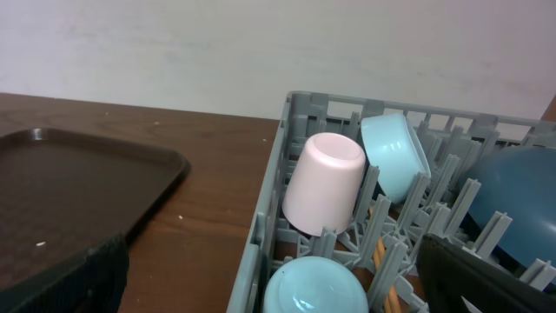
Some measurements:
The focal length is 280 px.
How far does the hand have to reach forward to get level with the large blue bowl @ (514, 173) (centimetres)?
The forward distance from the fingertips along the gripper's pointing direction to the large blue bowl @ (514, 173) is 19.4 cm.

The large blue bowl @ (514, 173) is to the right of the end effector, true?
yes

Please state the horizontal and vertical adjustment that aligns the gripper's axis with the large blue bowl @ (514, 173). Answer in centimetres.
The sideways and vertical offset from the gripper's axis to the large blue bowl @ (514, 173) is 25.6 cm to the right and 7.1 cm down.

